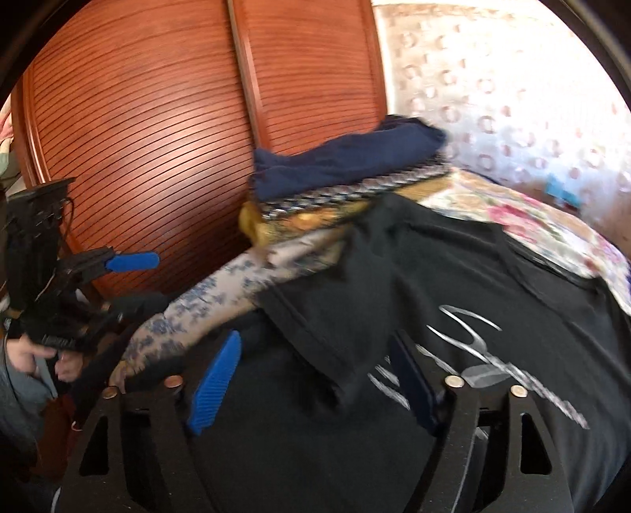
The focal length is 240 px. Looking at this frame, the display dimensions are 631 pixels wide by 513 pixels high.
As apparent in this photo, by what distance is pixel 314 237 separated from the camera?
320mm

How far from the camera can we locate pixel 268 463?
13.6cm

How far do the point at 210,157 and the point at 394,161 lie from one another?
1.882 ft

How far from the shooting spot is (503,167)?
132.7cm

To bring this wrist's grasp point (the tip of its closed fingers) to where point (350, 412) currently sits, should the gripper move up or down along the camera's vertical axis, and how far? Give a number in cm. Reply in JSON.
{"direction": "down", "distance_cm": 6.9}

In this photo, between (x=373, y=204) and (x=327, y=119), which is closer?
(x=373, y=204)

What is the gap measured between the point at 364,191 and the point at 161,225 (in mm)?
607

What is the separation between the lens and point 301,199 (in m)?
0.286

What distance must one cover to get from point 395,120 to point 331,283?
325mm

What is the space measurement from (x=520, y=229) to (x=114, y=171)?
1.371 m

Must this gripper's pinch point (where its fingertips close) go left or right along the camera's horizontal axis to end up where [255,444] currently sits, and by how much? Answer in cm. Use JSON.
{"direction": "left", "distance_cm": 4.5}

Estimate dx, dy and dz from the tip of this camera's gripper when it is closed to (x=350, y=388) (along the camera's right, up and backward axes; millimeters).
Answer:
(28, -55, -47)

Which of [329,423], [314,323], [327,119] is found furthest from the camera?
[327,119]

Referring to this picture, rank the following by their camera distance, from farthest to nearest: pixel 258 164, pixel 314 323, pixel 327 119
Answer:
pixel 327 119, pixel 258 164, pixel 314 323

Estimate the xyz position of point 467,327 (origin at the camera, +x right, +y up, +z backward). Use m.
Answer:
(0.145, -0.053, -0.195)

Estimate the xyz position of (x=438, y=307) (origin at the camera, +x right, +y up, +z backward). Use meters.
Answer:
(0.122, -0.036, -0.218)

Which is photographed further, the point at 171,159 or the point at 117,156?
the point at 171,159

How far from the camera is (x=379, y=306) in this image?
23.3cm

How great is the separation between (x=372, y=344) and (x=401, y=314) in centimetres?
4.3

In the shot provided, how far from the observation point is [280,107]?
2.251ft

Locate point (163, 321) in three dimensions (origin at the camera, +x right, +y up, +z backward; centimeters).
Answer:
(-18.7, -6.3, -26.2)

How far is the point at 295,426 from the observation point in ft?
0.519

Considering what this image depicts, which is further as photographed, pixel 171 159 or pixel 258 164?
pixel 171 159

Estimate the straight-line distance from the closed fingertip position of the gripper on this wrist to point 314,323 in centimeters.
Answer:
9.9

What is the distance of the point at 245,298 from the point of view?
0.274 meters

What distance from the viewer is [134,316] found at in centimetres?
13.6

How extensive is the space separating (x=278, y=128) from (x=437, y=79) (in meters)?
1.602
